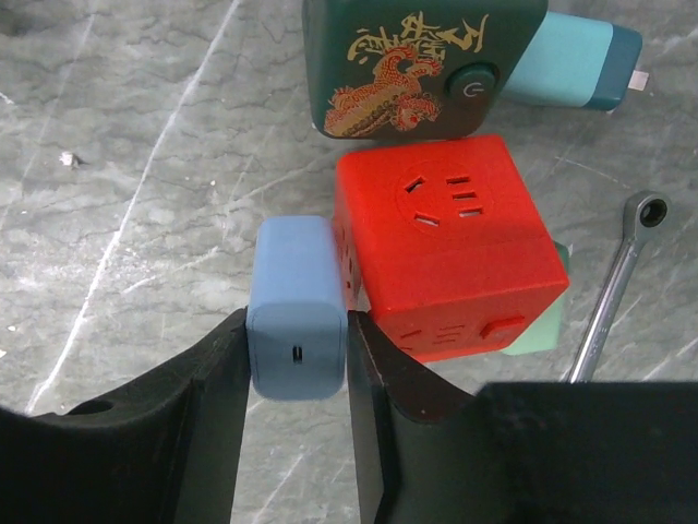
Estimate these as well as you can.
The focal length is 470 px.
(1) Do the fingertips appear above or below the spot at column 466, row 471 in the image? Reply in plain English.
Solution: The fingertips appear above the spot at column 466, row 471 in the image.
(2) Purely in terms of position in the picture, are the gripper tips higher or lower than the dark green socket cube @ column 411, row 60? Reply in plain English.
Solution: The gripper tips are lower in the picture.
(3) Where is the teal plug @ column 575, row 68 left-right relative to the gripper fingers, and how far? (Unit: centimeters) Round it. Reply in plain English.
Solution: Laterally, the teal plug @ column 575, row 68 lies away from the gripper tips by 9 cm right.
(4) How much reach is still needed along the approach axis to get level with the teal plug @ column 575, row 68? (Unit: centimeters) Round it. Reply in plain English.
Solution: Projected onto the approach axis, the distance from the fingertips to the teal plug @ column 575, row 68 comes to 7 cm.
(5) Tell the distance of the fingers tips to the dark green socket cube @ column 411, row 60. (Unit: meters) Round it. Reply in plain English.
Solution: Right now, the dark green socket cube @ column 411, row 60 is 0.08 m from the gripper tips.
